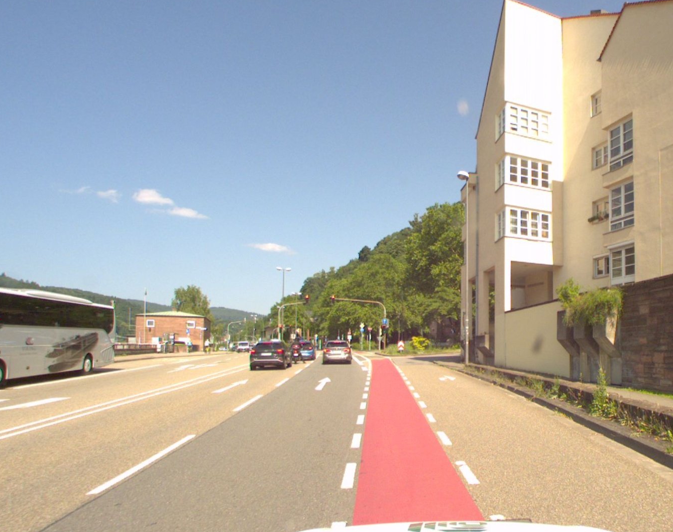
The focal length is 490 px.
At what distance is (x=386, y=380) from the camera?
1837 cm

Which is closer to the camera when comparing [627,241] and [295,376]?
[627,241]

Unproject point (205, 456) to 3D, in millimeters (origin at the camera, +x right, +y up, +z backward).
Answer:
(-1724, -2587, -6909)

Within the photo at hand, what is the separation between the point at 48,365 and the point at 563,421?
21.4 metres

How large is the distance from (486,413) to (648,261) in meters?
12.9

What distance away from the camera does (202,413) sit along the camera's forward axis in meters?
11.3

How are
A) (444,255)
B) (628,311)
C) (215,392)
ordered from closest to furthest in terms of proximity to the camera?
(628,311)
(215,392)
(444,255)

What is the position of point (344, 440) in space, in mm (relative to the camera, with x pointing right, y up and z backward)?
(162, -2686, -7485)

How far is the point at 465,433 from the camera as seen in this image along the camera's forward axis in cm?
749

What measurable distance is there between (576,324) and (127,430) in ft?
41.4

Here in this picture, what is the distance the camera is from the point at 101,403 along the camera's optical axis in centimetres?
1415

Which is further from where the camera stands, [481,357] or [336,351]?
[336,351]

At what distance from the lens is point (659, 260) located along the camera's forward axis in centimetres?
1708

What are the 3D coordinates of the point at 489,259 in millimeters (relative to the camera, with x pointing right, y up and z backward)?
(8573, 447, -26128)

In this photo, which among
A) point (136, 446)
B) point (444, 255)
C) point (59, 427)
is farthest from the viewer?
point (444, 255)

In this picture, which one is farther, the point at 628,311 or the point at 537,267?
the point at 537,267

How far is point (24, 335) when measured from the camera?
2106 centimetres

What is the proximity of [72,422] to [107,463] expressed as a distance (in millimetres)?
4461

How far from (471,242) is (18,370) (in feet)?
74.5

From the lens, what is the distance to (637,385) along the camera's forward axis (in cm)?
1167

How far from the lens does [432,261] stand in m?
66.7

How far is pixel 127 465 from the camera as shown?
6680mm

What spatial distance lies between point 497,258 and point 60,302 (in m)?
20.1
